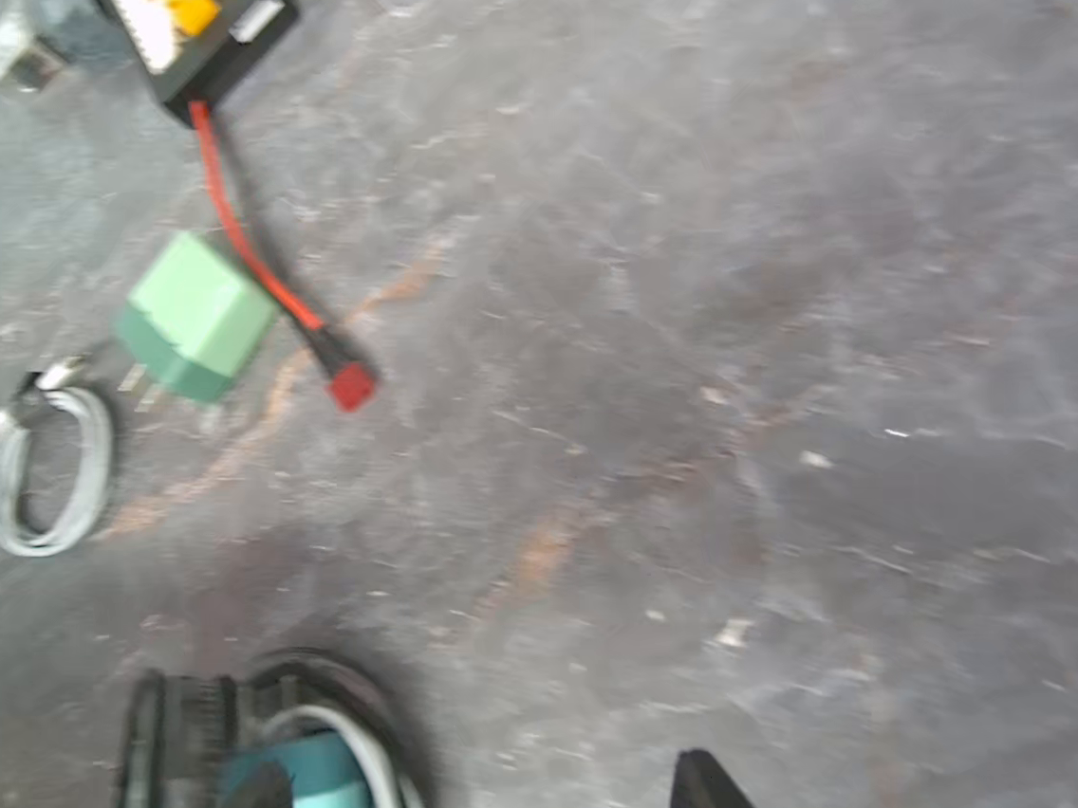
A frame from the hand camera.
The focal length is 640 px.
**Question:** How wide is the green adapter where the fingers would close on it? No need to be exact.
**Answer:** 5 centimetres

